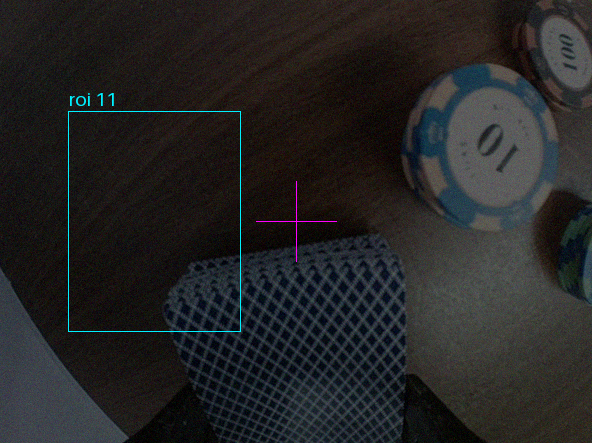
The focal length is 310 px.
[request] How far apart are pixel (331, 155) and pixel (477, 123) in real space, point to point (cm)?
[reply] 4.2
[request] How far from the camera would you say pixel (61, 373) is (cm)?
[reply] 11.2
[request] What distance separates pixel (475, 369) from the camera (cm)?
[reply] 10.2
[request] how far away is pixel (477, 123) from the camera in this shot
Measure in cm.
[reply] 6.0
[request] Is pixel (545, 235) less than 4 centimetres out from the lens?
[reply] No.
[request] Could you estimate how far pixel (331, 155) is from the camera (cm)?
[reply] 9.0
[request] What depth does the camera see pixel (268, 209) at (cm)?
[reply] 9.4
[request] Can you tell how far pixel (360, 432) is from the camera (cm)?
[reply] 7.7
